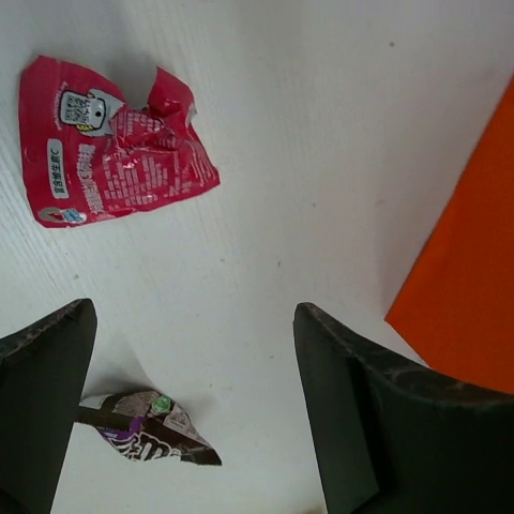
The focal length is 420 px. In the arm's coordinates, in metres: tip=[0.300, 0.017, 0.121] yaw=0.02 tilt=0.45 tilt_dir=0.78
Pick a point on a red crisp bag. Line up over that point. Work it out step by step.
Red crisp bag: at (102, 160)
Where the gripper would land: (139, 200)
Error right in the image ~ -0.017 m
Error up in the image ~ 0.029 m
Image right, in the arm's axes = (cos(yaw), sin(yaw)) = (cos(0.02), sin(0.02)) = (1.000, 0.020)
Image up, in the arm's axes = (-sin(yaw), cos(yaw)) = (-0.020, 1.000)
Move = error right * image right + error up * image up = -0.017 * (1.000, 0.020) + 0.029 * (-0.020, 1.000) = (-0.018, 0.029) m
Target = tip + move = (0.300, 0.017) + (-0.018, 0.029) = (0.282, 0.046) m
Distance to move = sqrt((-0.018)**2 + 0.029**2) = 0.034 m
Already lined up (within 0.02 m)? 0.034 >= 0.02, so no
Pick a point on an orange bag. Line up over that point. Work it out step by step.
Orange bag: at (475, 305)
Where the gripper would land: (139, 200)
Error right in the image ~ 0.200 m
Error up in the image ~ -0.076 m
Image right, in the arm's axes = (cos(yaw), sin(yaw)) = (cos(0.02), sin(0.02)) = (1.000, 0.020)
Image up, in the arm's axes = (-sin(yaw), cos(yaw)) = (-0.020, 1.000)
Move = error right * image right + error up * image up = 0.200 * (1.000, 0.020) + (-0.076) * (-0.020, 1.000) = (0.202, -0.072) m
Target = tip + move = (0.300, 0.017) + (0.202, -0.072) = (0.502, -0.055) m
Distance to move = sqrt(0.202**2 + (-0.072)**2) = 0.214 m
Already lined up (within 0.02 m)? 0.214 >= 0.02, so no
